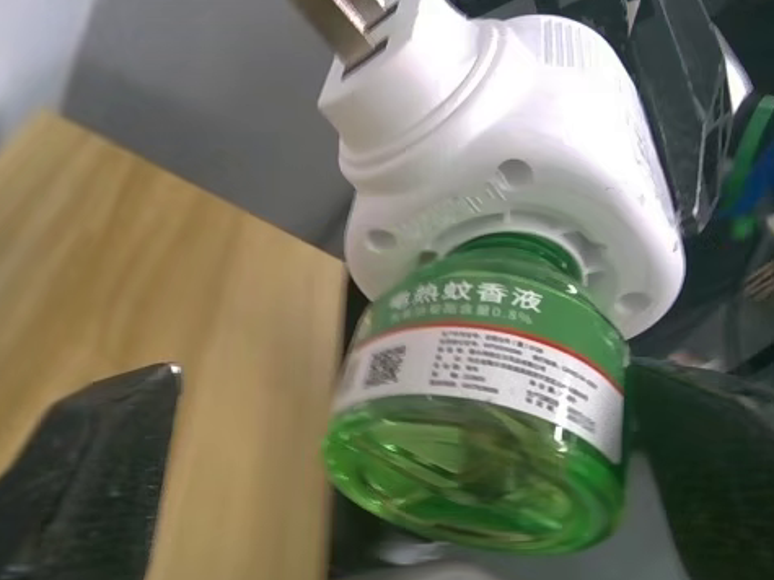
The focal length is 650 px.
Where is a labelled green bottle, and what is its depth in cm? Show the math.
Pixel: (486, 414)
Edges: (341, 390), (621, 397)
Size in pixels = √((621 − 341)² + (397 − 390)²) = 280 px
Physical size ≈ 3.9 cm
Depth = focal length × physical size / size in pixels = 650 × 3.9 / 280 = 9.1 cm
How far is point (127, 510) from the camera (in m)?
0.08
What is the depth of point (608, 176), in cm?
9.9
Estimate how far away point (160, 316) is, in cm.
42.6
